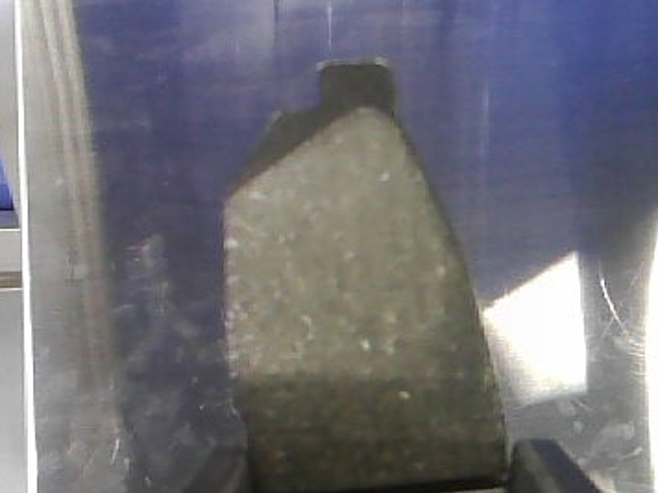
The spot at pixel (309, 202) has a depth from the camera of 0.112 m.
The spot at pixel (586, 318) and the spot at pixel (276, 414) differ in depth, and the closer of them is the spot at pixel (276, 414).
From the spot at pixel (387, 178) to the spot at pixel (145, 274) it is 0.227 m.
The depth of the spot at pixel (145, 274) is 0.326 m.
